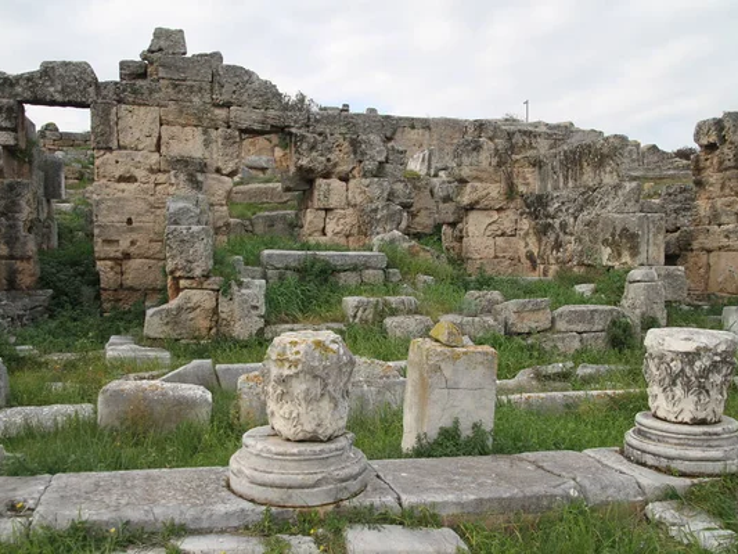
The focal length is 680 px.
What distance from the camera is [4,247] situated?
35.3 feet

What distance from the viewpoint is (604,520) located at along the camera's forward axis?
4.04 meters

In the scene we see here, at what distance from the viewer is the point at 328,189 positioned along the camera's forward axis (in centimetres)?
1263

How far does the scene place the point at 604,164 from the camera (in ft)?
37.2

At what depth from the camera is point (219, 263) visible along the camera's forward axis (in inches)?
368

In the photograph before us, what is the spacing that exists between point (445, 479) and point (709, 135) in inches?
438

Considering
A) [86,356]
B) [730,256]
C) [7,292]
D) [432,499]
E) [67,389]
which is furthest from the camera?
[730,256]

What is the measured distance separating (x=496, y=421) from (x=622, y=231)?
5.69 meters

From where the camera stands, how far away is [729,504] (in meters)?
4.15

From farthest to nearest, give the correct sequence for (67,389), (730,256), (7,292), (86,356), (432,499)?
(730,256) > (7,292) > (86,356) > (67,389) > (432,499)

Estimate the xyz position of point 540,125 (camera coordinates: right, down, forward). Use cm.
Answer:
(602, -532, 2393)

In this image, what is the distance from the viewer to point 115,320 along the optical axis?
34.7 ft

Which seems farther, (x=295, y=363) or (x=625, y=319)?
(x=625, y=319)

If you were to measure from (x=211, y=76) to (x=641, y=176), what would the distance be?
15.2m

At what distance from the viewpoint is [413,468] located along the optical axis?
449cm

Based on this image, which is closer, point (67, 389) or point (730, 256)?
point (67, 389)

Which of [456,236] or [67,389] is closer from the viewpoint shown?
[67,389]

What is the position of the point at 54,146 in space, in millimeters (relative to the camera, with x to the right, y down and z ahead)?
(-10624, -4423, 23073)

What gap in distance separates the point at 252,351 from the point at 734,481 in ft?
17.9

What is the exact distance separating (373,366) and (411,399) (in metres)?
1.74

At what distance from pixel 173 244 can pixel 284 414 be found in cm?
526

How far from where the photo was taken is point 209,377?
710cm

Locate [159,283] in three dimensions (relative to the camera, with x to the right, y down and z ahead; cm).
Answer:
(-355, 11, 1160)
